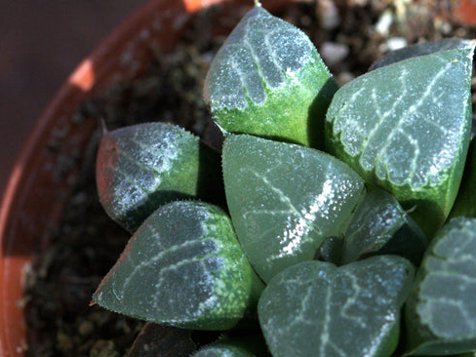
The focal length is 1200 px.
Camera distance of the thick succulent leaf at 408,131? 4.1 inches
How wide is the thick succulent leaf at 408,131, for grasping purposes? 0.6 inches
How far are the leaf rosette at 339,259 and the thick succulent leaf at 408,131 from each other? 0.5 inches
